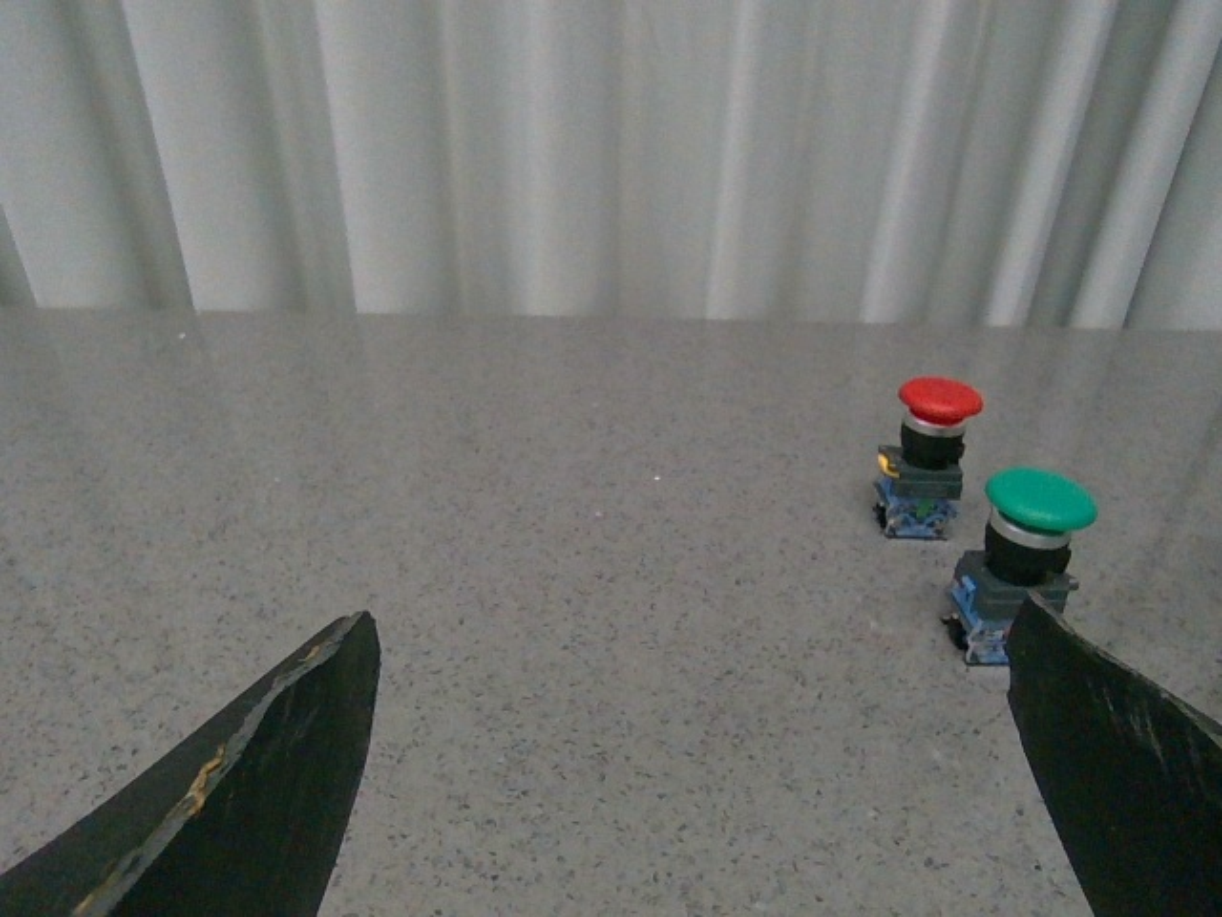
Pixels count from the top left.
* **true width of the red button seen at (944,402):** 35 mm.
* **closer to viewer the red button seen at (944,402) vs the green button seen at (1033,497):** The green button.
